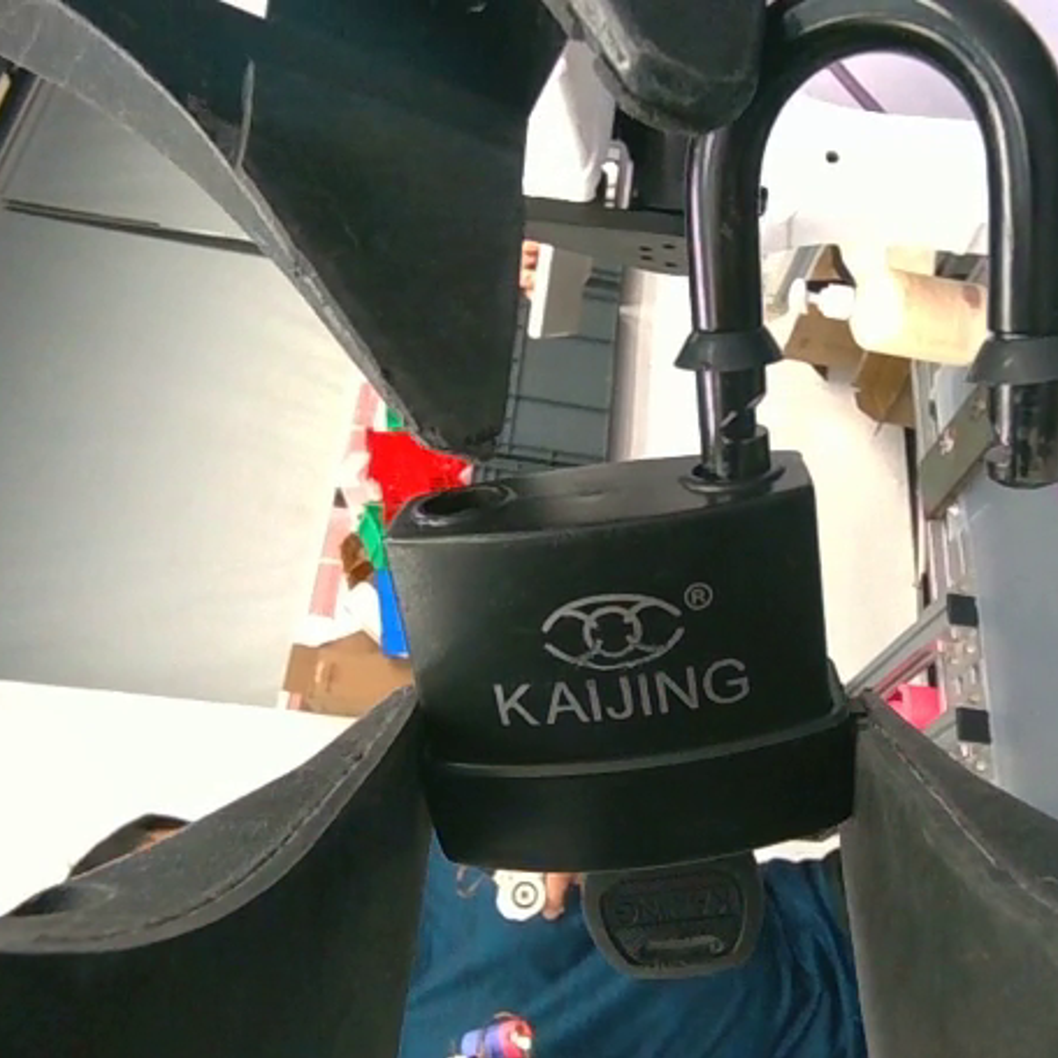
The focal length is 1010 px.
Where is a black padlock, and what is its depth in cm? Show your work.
Pixel: (634, 718)
Endpoints: (418, 698), (821, 633)
Size in the image = sqrt((821 - 418)**2 + (698 - 633)**2) = 408 px
True size ~ 5.1 cm
Depth = focal length * true size / size in the image = 1010 * 5.1 / 408 = 12.6 cm
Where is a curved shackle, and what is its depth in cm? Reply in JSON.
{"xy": [982, 52], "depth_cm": 10.1}
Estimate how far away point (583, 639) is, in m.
0.120
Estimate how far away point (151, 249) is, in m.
2.919
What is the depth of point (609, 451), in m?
2.623
